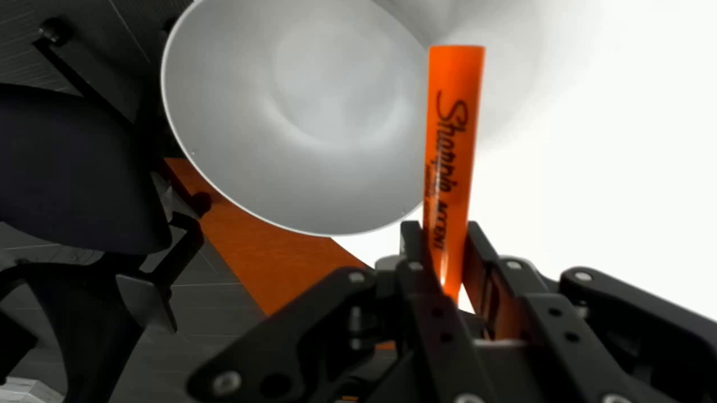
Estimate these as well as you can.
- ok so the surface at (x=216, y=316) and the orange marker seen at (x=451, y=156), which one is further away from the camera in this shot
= surface at (x=216, y=316)
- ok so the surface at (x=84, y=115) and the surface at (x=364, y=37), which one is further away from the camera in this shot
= surface at (x=84, y=115)
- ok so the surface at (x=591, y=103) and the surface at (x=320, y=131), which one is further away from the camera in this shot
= surface at (x=320, y=131)
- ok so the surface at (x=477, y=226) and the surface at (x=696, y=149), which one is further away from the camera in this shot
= surface at (x=696, y=149)
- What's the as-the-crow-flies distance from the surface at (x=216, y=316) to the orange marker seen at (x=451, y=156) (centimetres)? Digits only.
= 256
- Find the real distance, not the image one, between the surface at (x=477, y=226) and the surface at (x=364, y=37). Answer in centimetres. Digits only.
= 16
